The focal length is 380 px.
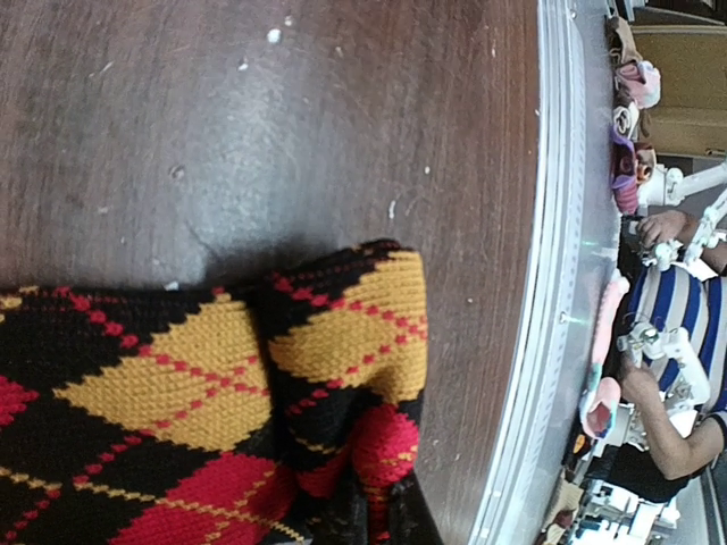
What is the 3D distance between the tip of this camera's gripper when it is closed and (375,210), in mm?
76

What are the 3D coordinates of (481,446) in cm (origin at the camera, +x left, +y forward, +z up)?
(-6.4, 20.6, -9.6)

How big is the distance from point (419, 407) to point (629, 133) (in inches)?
24.74

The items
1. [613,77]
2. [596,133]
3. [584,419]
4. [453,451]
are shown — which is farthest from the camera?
[613,77]

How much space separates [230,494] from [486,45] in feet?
0.64

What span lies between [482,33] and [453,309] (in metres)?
0.13

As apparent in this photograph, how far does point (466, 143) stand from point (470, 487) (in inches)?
7.62

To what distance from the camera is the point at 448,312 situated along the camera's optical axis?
149 millimetres

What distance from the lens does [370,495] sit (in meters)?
0.08

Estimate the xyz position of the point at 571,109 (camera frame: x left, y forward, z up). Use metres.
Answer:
(-0.163, 0.263, 0.143)

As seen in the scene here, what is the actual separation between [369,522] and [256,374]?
0.04 metres

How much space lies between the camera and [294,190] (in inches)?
3.42

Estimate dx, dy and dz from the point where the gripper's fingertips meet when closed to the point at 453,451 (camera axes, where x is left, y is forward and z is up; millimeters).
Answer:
(-39, 84, -31)

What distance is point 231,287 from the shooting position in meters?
0.08

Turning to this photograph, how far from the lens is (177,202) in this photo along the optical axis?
6.6 cm

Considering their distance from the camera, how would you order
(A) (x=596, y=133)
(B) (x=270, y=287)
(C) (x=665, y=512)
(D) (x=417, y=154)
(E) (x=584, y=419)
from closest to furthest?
(B) (x=270, y=287), (D) (x=417, y=154), (A) (x=596, y=133), (E) (x=584, y=419), (C) (x=665, y=512)

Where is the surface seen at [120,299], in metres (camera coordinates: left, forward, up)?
(0.043, 0.056, -0.003)

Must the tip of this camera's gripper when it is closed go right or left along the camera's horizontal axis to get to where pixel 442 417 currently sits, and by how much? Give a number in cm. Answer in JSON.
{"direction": "right", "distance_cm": 2.9}

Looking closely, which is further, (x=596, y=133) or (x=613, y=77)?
(x=613, y=77)

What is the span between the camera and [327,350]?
0.234ft

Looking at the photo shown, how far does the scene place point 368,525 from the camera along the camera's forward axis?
77 millimetres

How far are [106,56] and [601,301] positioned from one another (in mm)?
572

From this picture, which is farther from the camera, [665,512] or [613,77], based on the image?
[665,512]

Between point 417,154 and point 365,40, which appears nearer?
point 365,40

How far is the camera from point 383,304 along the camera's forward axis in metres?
0.08

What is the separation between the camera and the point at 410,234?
124mm

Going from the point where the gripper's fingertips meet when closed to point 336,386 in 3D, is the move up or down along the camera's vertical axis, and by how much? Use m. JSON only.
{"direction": "up", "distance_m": 0.033}
